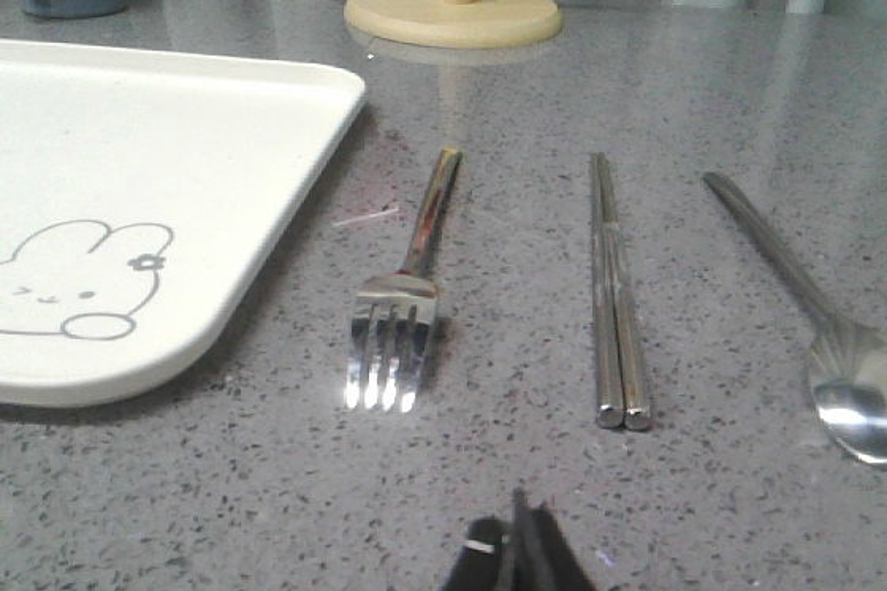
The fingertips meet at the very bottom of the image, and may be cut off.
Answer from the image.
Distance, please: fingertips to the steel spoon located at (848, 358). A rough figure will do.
6 inches
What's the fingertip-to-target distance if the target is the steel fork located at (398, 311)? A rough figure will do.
5 inches
